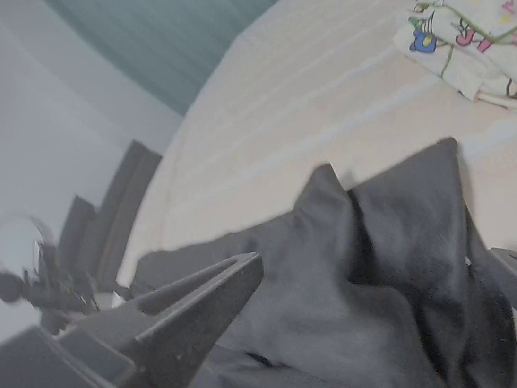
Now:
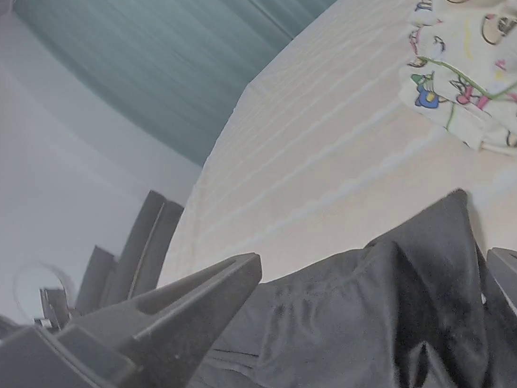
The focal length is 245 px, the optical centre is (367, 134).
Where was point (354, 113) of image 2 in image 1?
[344, 60]
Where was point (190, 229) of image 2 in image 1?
[168, 177]
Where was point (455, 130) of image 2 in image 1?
[450, 78]
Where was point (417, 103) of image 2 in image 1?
[413, 48]
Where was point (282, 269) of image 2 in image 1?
[252, 216]
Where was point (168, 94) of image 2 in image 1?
[158, 43]
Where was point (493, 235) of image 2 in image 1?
[483, 191]
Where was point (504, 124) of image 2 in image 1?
[505, 71]
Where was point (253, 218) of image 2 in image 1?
[228, 164]
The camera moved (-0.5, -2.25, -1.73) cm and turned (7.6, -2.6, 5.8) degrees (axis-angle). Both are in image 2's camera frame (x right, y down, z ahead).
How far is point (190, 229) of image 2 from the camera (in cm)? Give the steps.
Match in image 1: (168, 177)
Lens distortion: too large to triangulate
Estimated depth ≈ 56.1 cm
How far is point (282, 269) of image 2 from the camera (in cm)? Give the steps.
Match in image 1: (252, 216)
Lens distortion: too large to triangulate
Estimated depth ≈ 24.4 cm
